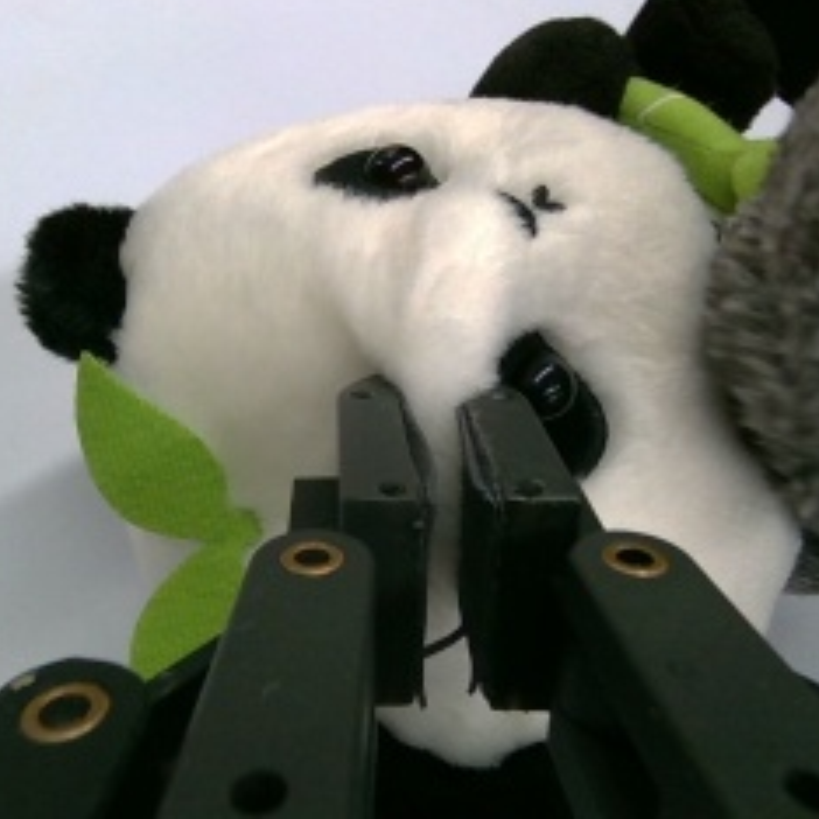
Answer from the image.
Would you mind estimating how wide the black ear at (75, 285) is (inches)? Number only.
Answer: 0.7
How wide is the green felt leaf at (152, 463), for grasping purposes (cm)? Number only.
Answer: 1.8
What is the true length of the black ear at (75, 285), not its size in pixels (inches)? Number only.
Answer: 1.0
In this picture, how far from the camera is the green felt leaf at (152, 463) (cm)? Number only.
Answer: 12.4
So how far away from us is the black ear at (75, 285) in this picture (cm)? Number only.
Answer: 12.8
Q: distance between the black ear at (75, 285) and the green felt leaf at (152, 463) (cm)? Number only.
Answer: 3.4
